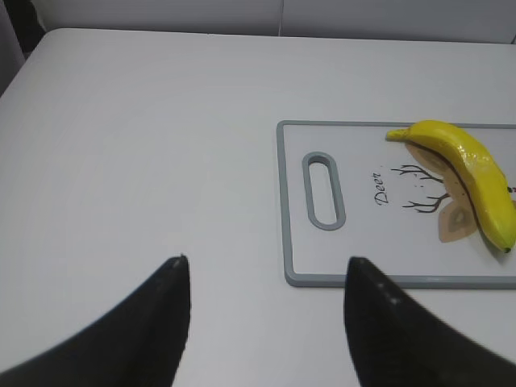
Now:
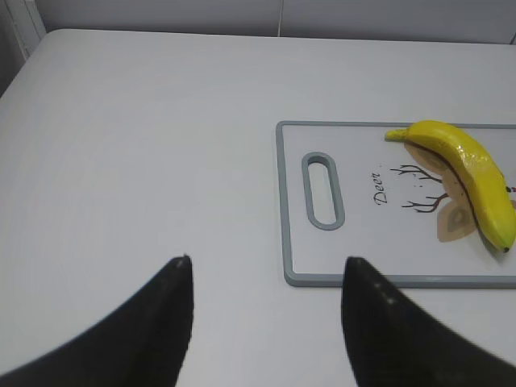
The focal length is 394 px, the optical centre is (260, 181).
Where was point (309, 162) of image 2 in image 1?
[309, 162]
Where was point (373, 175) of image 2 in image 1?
[374, 175]
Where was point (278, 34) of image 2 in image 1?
[279, 33]
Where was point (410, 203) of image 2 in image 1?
[411, 203]
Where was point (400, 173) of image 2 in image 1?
[401, 173]
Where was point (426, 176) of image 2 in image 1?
[427, 176]
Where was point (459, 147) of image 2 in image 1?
[461, 147]
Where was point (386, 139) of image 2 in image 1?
[387, 138]
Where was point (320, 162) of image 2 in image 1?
[321, 162]
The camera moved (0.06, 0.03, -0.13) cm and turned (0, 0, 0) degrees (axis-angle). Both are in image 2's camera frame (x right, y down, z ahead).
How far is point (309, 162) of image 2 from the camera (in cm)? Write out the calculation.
In image 1: (309, 162)
Lens distortion: small
With the camera's turn undone = (309, 162) rotated by (0, 0, 0) degrees = (309, 162)
Parallax in x = 309 - 309 = 0 px, too small to triangulate
Depth ~ 47.7 cm
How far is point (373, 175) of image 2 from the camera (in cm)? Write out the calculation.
In image 1: (374, 175)
Lens distortion: small
With the camera's turn undone = (374, 175) rotated by (0, 0, 0) degrees = (374, 175)
Parallax in x = 374 - 373 = 1 px, too small to triangulate
Depth ~ 46.3 cm
